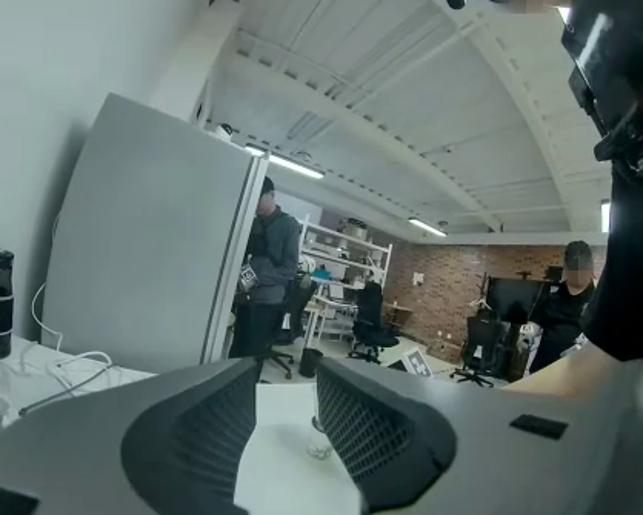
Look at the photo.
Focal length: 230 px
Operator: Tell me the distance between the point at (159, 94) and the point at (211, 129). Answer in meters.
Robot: About 2.39 metres.
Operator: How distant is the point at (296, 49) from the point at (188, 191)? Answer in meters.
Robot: About 1.90 metres.
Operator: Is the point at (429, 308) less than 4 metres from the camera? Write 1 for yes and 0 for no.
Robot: 0
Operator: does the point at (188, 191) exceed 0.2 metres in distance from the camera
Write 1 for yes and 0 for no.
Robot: 1
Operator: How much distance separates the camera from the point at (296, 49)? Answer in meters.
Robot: About 1.58 metres.
